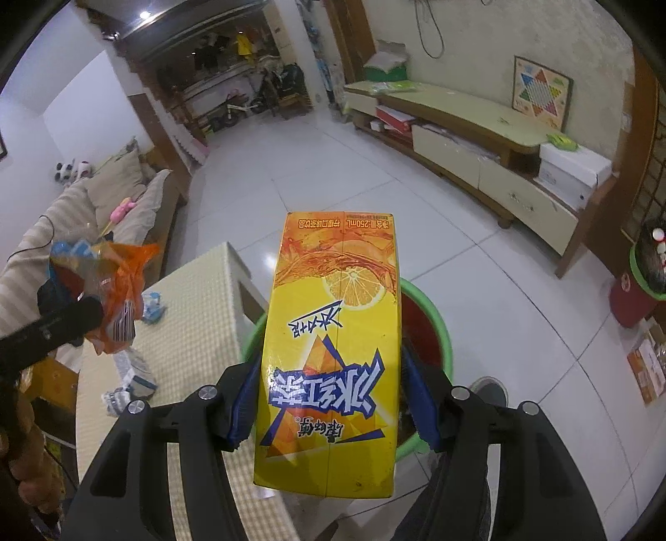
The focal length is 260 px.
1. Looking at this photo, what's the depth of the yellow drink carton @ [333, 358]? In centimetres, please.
about 9.7cm
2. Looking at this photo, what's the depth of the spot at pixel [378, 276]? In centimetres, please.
about 11.2cm
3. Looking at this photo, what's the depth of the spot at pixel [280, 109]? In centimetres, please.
about 257.5cm
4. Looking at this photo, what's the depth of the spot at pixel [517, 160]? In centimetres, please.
about 69.6cm
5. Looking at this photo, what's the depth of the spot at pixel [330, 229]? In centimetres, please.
about 12.4cm
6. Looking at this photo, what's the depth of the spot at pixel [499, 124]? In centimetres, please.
about 69.8cm
